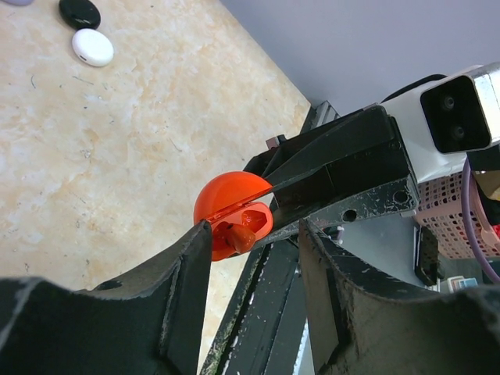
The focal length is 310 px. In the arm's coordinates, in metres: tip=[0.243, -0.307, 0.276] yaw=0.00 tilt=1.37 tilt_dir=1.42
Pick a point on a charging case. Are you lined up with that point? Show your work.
Charging case: pixel (227, 194)
Going straight down, the gripper lands at: (243, 232)
Gap right in the picture ≈ -0.017 m
Gap up in the picture ≈ 0.014 m
Picture right, in the arm's axes = (cos(yaw), sin(yaw)) = (cos(0.00), sin(0.00)) = (1.000, 0.000)
Picture up, in the arm's axes = (-sin(yaw), cos(yaw)) = (0.000, 1.000)
Move = gap right × picture right + gap up × picture up = -0.017 × (1.000, 0.000) + 0.014 × (0.000, 1.000) = (-0.017, 0.014) m
Goal = tip + move = (0.243, -0.307) + (-0.017, 0.014) = (0.226, -0.293) m
Length of the move = √((-0.017)² + 0.014²) = 0.022 m
Lined up (within 0.02 m)? 0.022 ≥ 0.02, so no
